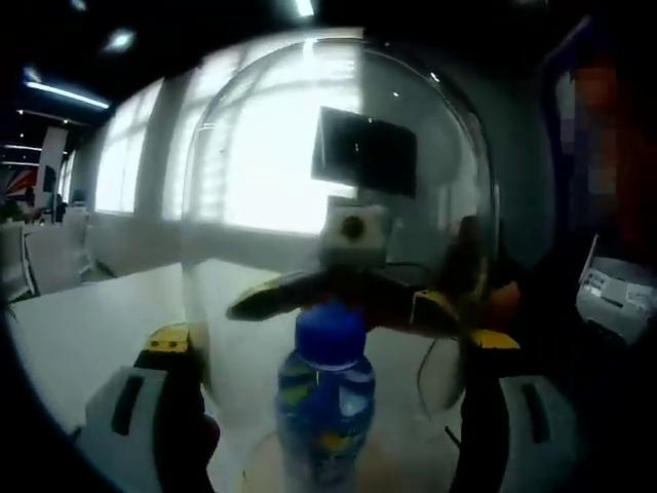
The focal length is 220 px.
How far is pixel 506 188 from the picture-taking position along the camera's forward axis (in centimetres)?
112.7

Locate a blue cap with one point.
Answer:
[331, 331]

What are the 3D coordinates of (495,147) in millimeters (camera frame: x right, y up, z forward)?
(1147, 637, 1128)

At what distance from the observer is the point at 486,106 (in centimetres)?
111.7

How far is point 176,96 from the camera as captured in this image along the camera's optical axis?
151.2cm

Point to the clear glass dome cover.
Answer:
[339,185]

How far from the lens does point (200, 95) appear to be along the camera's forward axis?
1486 mm

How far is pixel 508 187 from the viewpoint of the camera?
3.689ft

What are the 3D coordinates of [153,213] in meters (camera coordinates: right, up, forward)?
(-1.754, 0.233, 1.563)

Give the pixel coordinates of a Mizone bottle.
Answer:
(324, 411)

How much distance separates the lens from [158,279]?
0.621m

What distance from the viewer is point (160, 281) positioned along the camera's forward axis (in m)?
0.612

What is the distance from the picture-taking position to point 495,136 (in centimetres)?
112.0
